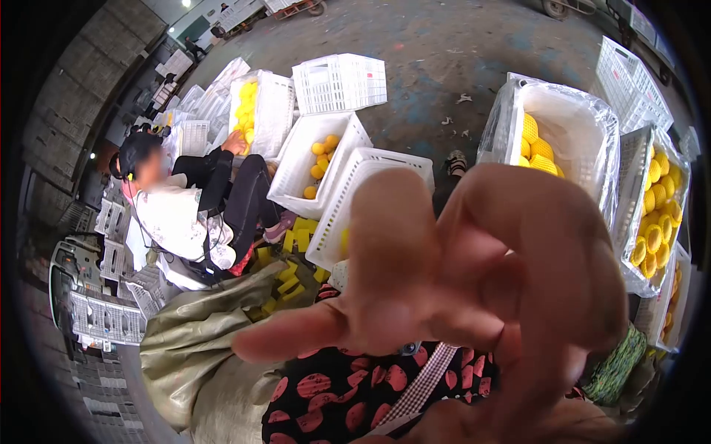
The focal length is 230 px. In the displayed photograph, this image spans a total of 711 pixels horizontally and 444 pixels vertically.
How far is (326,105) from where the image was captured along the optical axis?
902 mm

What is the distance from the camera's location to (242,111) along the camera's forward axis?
0.997 metres

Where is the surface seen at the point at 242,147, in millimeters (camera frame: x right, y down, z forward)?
(-516, -292, 889)

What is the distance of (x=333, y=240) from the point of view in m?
0.831

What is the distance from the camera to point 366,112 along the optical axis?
1.161 metres

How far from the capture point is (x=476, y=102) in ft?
3.218

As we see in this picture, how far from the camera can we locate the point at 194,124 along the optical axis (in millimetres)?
1306

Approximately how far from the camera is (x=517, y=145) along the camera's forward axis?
41.8 cm

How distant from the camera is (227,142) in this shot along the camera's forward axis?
0.904 meters

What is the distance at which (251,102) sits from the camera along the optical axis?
0.937m

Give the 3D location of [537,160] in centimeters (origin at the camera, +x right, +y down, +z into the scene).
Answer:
(47.3, -13.9, 45.6)
